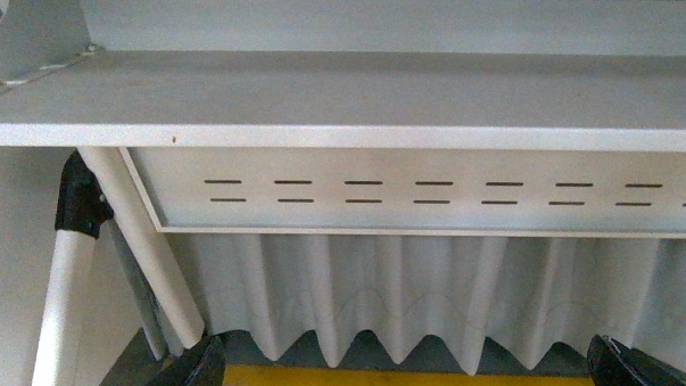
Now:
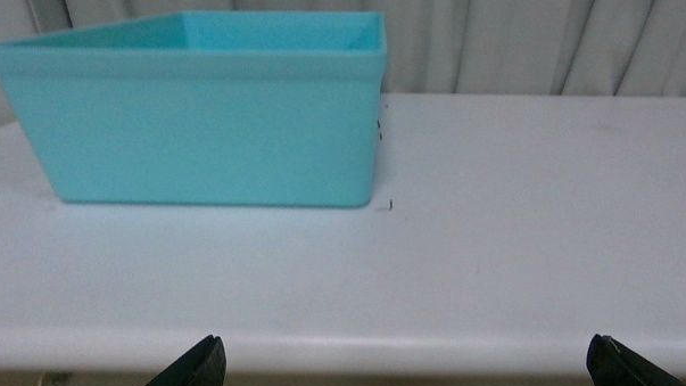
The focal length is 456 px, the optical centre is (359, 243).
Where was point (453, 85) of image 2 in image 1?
hidden
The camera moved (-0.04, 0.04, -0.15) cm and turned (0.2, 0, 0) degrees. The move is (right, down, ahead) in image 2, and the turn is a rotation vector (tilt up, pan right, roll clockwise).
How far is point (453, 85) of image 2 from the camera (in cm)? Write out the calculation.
Same point in image 1: hidden, so can't triangulate
Depth ~ 61.8 cm
